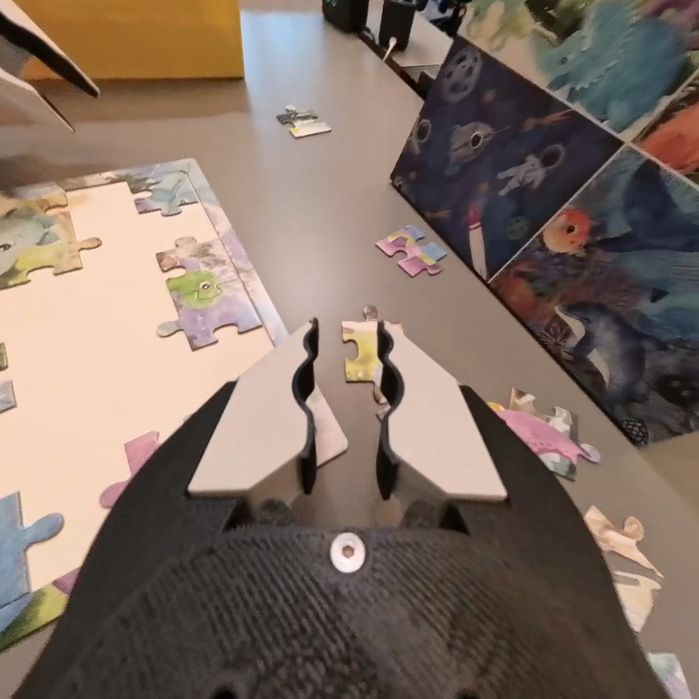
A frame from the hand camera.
Which is closer to the camera if you compare the spot at column 536, row 343 and the spot at column 221, row 439? The spot at column 221, row 439.
How far away from the viewer does the spot at column 433, row 453 sit? Roughly is fine. Approx. 3 inches.
How far is the spot at column 91, row 390 from me, looking through this camera? Roughly is fine. Approx. 7 inches.
Next, the distance between the spot at column 557, row 593 and the spot at column 91, row 390. Roughly is fine. Approx. 9 inches.
How far do you reckon the spot at column 536, row 343 is from the spot at column 134, row 76? Roughly is fine. Approx. 20 inches.
In three-dimensional space, how far apart are the spot at column 221, row 439 and the spot at column 354, row 407? Roughly is fine. Approx. 5 inches.
